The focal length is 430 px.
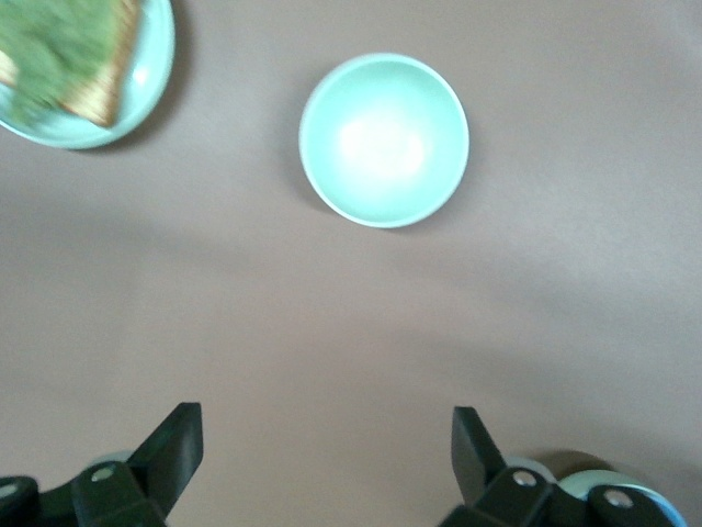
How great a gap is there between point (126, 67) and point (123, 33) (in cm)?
2.7

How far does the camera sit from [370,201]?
1.260 ft

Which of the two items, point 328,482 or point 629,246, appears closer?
point 629,246

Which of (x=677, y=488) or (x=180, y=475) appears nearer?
(x=180, y=475)

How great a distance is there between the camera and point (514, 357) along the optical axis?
43.4 centimetres

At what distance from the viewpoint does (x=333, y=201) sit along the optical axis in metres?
0.36

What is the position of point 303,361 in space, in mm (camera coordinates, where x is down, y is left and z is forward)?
(96, 52, 436)

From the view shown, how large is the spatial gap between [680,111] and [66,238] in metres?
0.60

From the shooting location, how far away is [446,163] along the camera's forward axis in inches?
14.30

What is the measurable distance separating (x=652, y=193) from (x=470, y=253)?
18.2cm

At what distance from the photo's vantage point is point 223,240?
1.363ft

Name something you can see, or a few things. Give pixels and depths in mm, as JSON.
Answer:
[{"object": "green plate", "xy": [154, 66], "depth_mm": 375}, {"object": "pale mint bowl", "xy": [383, 141], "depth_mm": 383}]

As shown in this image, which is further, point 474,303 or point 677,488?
point 677,488

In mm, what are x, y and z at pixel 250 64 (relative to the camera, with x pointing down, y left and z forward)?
(-186, 95, 386)

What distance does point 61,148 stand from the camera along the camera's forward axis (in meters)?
0.40

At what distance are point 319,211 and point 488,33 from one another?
222mm

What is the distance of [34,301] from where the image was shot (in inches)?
16.90

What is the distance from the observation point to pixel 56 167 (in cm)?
40.5
